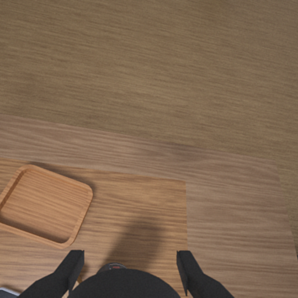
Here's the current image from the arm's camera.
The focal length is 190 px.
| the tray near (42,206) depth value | 0.33 metres |
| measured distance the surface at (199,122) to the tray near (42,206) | 1.44 metres |
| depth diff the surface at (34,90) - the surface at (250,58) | -0.74 metres |
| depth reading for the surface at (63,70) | 1.50 metres |
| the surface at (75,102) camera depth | 1.41 metres |
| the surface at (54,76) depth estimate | 1.46 metres |
